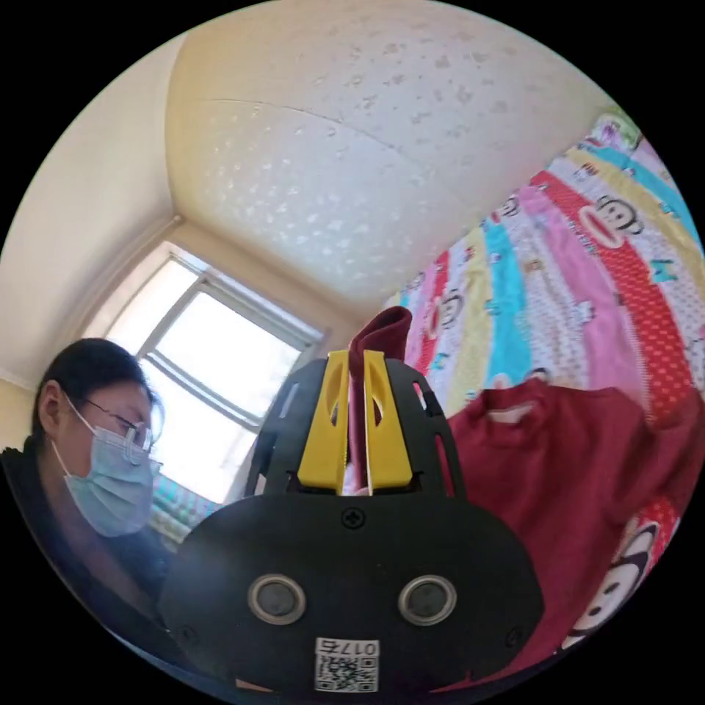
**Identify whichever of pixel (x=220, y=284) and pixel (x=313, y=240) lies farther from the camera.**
Pixel (x=220, y=284).

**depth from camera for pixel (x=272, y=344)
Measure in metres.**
1.73 metres.

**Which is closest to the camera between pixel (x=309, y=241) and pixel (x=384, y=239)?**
Pixel (x=384, y=239).

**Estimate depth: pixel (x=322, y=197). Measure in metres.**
0.93 metres.

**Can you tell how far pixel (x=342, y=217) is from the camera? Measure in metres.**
1.00 metres.

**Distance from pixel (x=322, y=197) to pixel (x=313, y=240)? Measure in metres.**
0.32 metres.

